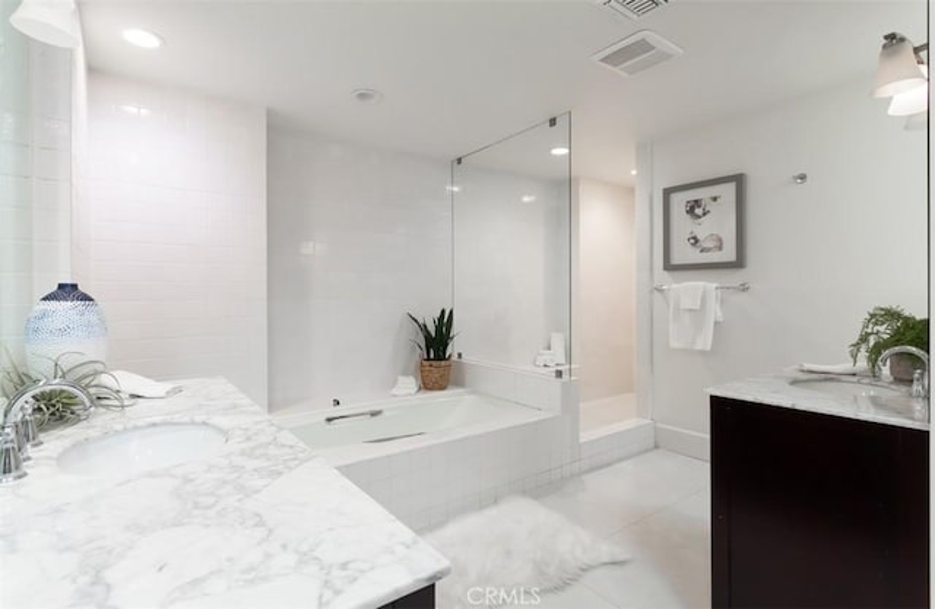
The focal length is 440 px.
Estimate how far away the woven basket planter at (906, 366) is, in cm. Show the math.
Edges: (888, 367), (924, 367)
Physical span: about 12.1 cm
Span in pixels = 924 - 888 = 36 px
Distance from the camera = focal length * physical span / span in pixels = 440 * 12.1 / 36 = 147.9 cm
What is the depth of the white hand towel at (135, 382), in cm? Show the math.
Edges: (104, 374), (175, 393)
Physical span: about 24.2 cm
Span in pixels = sqrt((175 - 104)^2 + (393 - 374)^2) = 73 px
Distance from the camera = focal length * physical span / span in pixels = 440 * 24.2 / 73 = 145.9 cm
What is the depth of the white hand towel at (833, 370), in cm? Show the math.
Edges: (797, 369), (868, 369)
Physical span: about 28.0 cm
Span in pixels = 868 - 797 = 71 px
Distance from the camera = focal length * physical span / span in pixels = 440 * 28.0 / 71 = 173.5 cm
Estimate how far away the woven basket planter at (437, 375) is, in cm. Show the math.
Edges: (419, 375), (451, 375)
Physical span: about 25.1 cm
Span in pixels = 451 - 419 = 32 px
Distance from the camera = focal length * physical span / span in pixels = 440 * 25.1 / 32 = 345.1 cm
